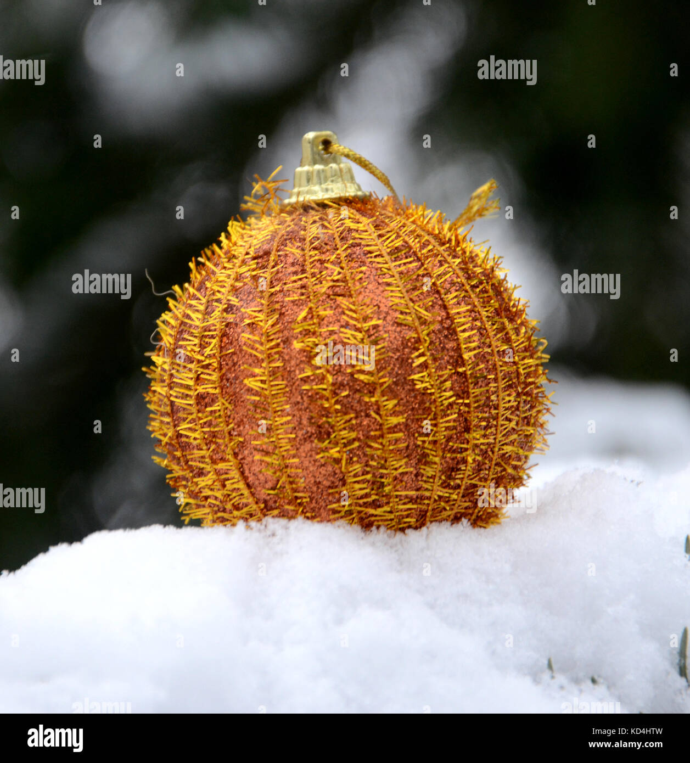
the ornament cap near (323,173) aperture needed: 1.3 centimeters
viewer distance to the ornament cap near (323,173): 19.8 centimeters
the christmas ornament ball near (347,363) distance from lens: 17.9 centimeters
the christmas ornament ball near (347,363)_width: 6.3 centimeters
